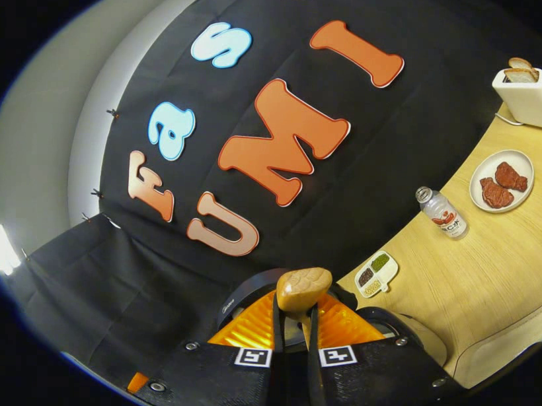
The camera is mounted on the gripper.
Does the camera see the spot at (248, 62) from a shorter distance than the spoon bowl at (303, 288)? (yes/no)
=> no
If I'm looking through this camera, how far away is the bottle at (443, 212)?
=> about 355 mm
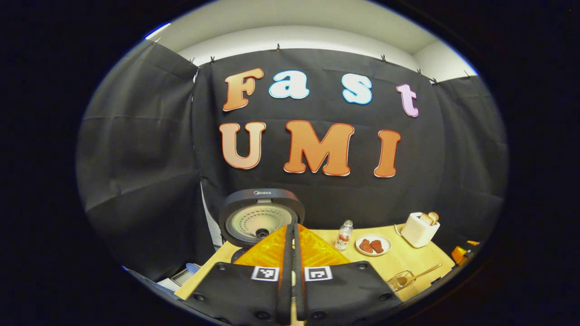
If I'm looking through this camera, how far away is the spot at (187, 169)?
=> about 785 mm
